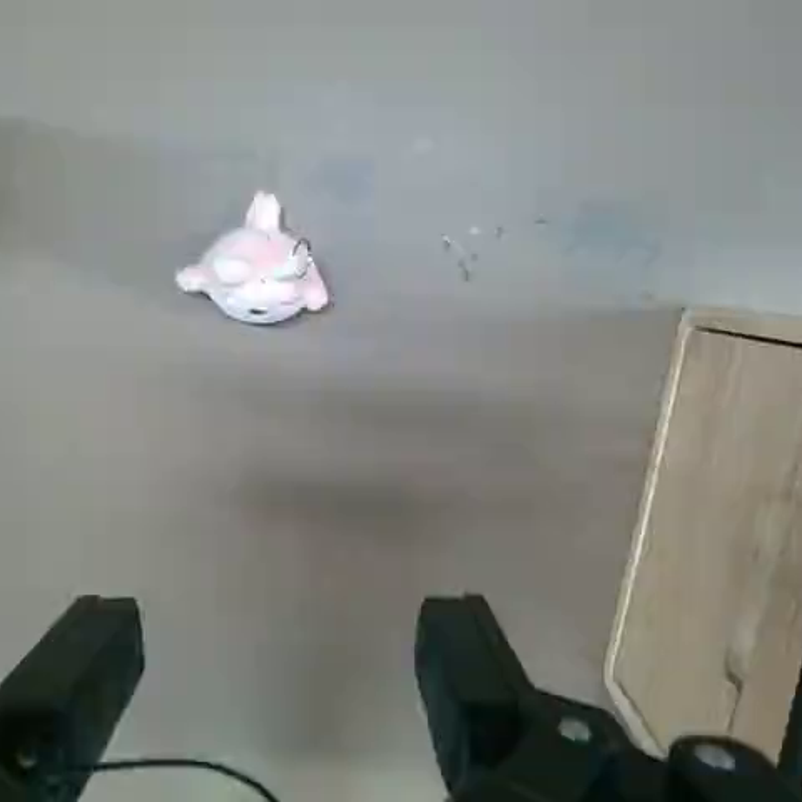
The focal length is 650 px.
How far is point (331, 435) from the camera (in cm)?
53.7
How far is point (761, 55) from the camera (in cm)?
46.9
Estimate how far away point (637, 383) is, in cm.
52.1
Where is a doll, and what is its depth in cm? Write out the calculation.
Pixel: (256, 276)
Edges: (220, 235), (298, 313)
Size in pixels = √((298 − 220)² + (313 − 235)²) = 110 px
Physical size ≈ 7.8 cm
Distance from the camera = focal length × physical size / size in pixels = 650 × 7.8 / 110 = 46.1 cm
